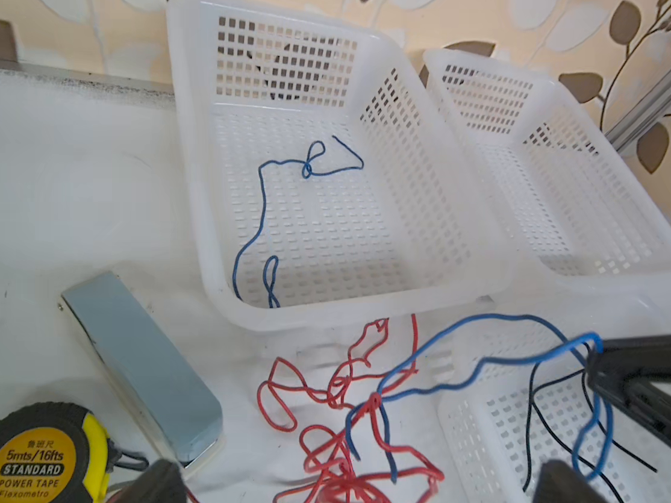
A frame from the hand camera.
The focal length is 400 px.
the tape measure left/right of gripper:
left
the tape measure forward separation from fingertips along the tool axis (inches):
3.6
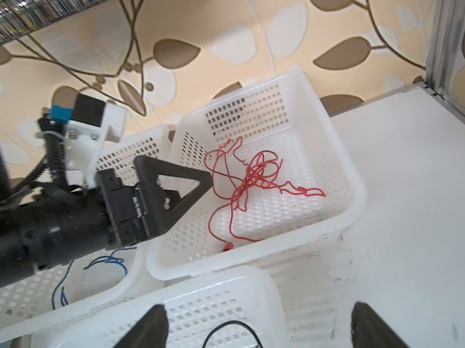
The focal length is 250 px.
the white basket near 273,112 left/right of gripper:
right
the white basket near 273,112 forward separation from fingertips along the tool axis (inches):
17.5
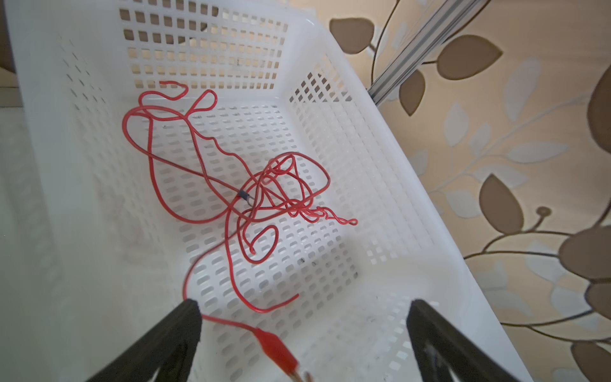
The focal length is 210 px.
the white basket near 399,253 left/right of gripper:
right
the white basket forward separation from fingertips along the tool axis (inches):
5.1
